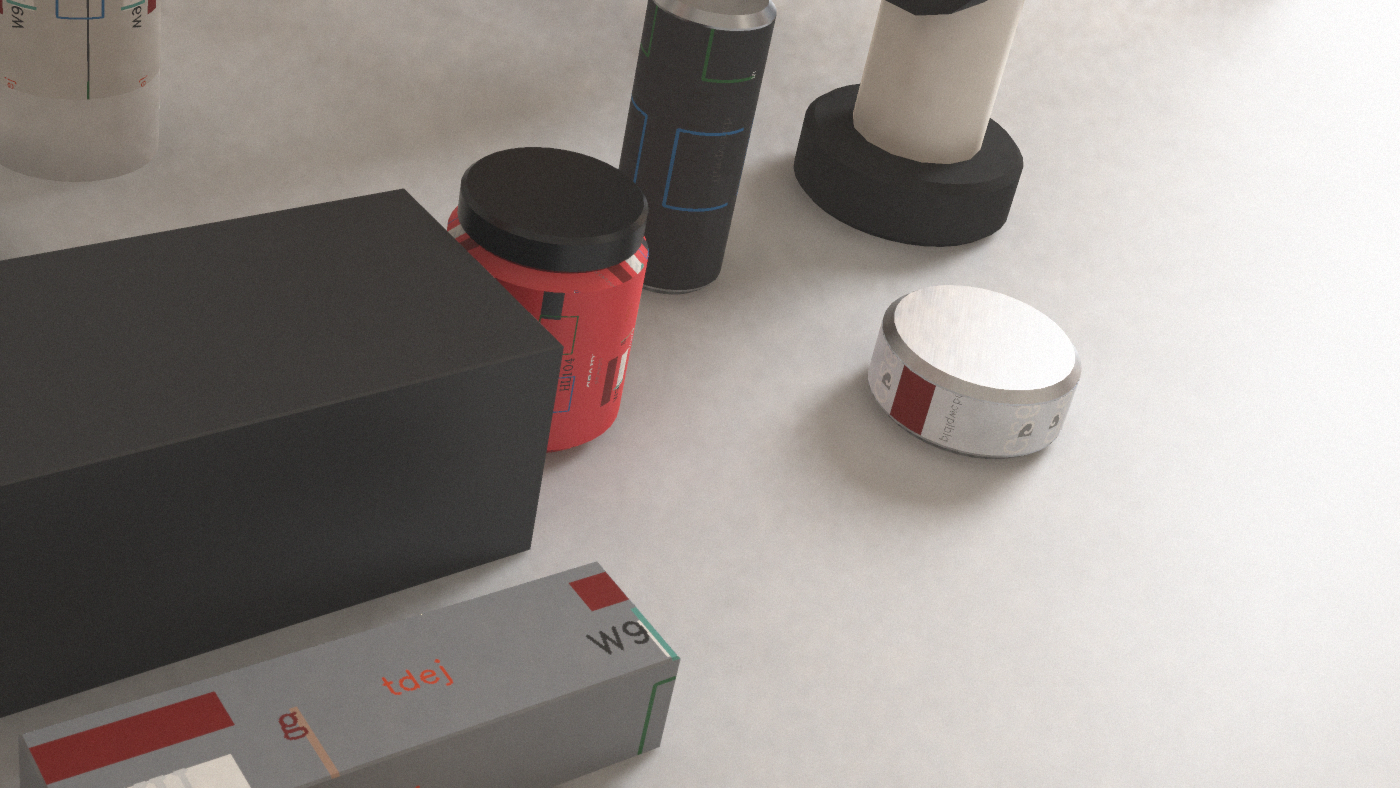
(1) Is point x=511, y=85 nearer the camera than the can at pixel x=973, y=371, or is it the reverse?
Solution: The can at pixel x=973, y=371.
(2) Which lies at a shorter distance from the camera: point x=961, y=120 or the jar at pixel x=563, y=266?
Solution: The jar at pixel x=563, y=266.
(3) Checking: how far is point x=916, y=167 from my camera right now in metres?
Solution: 0.885 metres.
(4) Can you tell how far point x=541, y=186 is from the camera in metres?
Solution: 0.677 metres.
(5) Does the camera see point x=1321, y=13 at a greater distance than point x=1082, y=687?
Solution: Yes.
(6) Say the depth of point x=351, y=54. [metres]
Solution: 0.953 metres.
